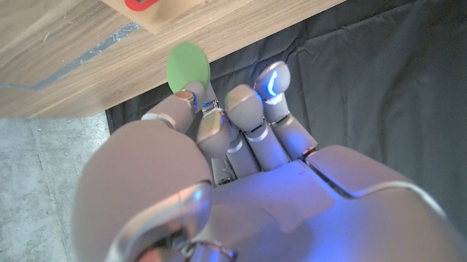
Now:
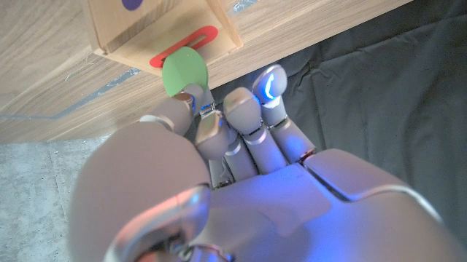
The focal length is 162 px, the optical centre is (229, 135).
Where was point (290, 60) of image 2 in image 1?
[277, 38]
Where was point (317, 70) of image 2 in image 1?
[302, 48]
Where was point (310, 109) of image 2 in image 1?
[295, 87]
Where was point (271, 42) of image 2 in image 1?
[257, 15]
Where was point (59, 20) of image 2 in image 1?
out of view
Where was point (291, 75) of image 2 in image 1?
[279, 53]
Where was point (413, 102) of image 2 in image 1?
[389, 79]
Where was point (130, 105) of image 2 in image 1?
[116, 79]
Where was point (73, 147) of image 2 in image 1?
[57, 125]
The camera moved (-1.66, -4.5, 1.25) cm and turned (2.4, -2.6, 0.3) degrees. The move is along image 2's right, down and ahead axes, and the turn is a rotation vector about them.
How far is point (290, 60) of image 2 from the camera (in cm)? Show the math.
Same point in image 1: (277, 38)
Lens distortion: small, but non-square pixels can throw off triangulation
Depth ~ 47.7 cm
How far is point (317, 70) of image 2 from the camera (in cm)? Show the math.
Same point in image 1: (302, 48)
Lens distortion: small, but non-square pixels can throw off triangulation
Depth ~ 46.3 cm
